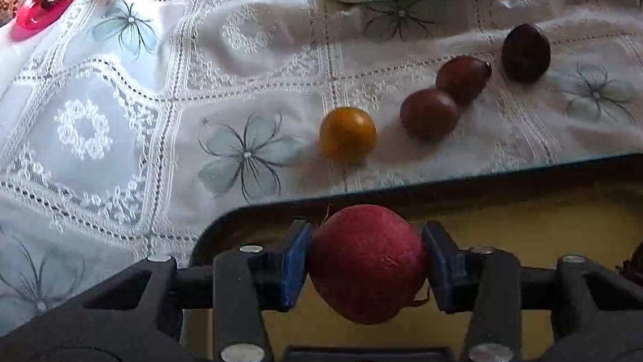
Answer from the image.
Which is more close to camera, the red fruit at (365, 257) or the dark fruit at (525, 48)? the red fruit
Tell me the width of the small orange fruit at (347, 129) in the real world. approximately 0.037 m
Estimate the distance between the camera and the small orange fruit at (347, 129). approximately 0.267 m
